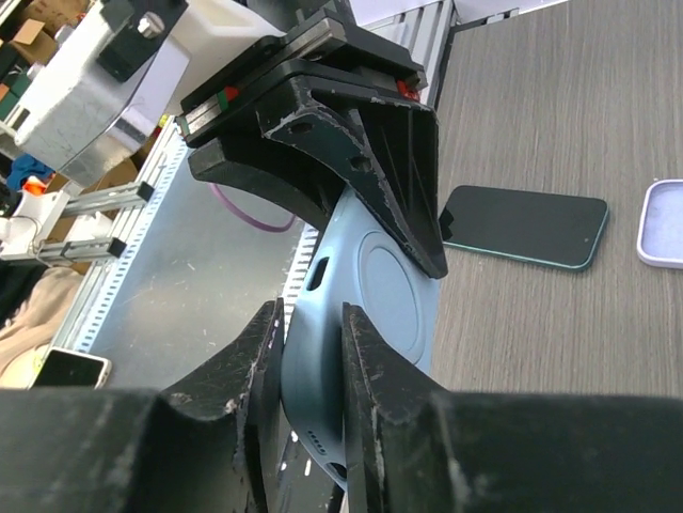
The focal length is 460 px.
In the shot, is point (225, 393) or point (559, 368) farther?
point (559, 368)

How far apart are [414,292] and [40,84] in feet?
0.51

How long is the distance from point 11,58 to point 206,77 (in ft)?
11.50

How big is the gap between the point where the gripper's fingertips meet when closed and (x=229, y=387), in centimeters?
7.2

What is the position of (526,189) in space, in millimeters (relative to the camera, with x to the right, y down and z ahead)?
(177, -64, 450)

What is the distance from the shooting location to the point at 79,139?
119 millimetres

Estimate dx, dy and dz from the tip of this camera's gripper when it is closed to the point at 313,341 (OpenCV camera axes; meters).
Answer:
(0.003, 0.002, -0.043)

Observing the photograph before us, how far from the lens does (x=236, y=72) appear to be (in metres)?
0.15

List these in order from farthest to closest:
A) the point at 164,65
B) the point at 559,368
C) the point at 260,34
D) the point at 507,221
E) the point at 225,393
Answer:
the point at 507,221 > the point at 559,368 > the point at 260,34 > the point at 164,65 > the point at 225,393

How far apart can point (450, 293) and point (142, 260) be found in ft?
1.67

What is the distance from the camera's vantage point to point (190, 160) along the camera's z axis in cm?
17.6

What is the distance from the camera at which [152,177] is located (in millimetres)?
838

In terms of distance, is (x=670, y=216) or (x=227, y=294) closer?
(x=670, y=216)

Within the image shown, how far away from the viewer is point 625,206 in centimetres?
39.5

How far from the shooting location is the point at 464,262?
1.456 ft

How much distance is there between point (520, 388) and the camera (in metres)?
0.36

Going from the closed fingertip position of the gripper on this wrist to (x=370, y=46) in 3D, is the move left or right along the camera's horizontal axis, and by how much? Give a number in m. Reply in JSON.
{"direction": "right", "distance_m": 0.020}

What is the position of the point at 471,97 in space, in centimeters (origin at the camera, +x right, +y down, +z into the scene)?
(15.1, -18.6, 54.7)

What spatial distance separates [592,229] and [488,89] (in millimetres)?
229

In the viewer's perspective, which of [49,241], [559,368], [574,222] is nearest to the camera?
[559,368]

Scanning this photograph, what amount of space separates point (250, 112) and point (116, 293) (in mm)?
652

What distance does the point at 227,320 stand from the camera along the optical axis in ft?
1.83

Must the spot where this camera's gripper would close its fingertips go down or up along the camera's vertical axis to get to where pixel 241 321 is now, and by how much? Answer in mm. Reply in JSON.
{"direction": "down", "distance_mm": 60}

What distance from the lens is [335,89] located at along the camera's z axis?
0.507ft

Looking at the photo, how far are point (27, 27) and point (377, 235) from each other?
11.765ft

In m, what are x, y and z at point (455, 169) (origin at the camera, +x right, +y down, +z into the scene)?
(0.123, -0.094, 0.506)

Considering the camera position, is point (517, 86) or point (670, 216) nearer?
point (670, 216)
